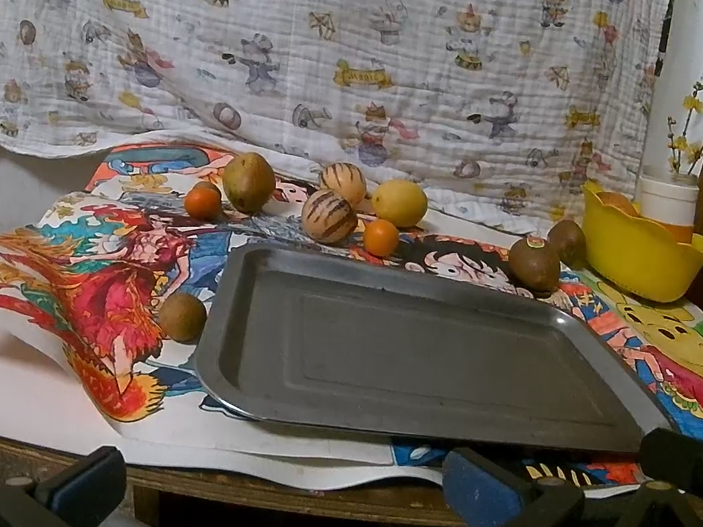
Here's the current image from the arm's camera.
Between the yellow bowl and the grey tray, the one more in the foreground is the grey tray.
A gripper closing on the striped melon at x=330, y=217 needs an opening of about 48 mm.
The distance from the striped melon at x=330, y=217 to the grey tray at x=307, y=339 is 167 mm.
In the real scene, the yellow bowl at x=632, y=251 and the small kiwi at x=532, y=260 are separated by 174 mm, point to point.
